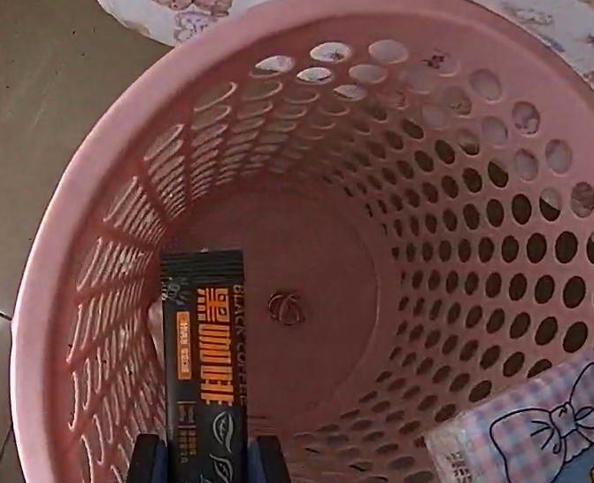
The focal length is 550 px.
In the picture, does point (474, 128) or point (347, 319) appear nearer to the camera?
point (474, 128)

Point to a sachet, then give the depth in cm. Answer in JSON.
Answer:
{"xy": [207, 421], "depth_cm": 12.0}

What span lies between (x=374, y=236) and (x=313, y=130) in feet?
0.401

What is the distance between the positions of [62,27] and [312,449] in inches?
12.72

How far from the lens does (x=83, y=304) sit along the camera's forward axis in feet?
0.521

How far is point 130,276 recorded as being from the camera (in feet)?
0.833

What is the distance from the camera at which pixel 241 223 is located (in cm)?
35.4

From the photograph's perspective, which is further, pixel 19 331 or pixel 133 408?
pixel 133 408

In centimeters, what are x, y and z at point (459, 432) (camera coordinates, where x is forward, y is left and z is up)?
(11.7, -3.9, -4.2)

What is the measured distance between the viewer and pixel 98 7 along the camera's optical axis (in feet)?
1.050

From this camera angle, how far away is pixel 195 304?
13.4 cm

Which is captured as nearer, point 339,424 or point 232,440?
point 232,440

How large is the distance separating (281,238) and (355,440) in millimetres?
140

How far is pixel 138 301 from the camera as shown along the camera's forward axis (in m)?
0.298

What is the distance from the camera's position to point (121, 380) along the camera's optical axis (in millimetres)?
235

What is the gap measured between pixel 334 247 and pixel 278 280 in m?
0.044

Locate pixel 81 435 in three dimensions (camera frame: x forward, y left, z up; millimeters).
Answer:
(153, 67, -60)

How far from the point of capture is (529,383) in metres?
0.124
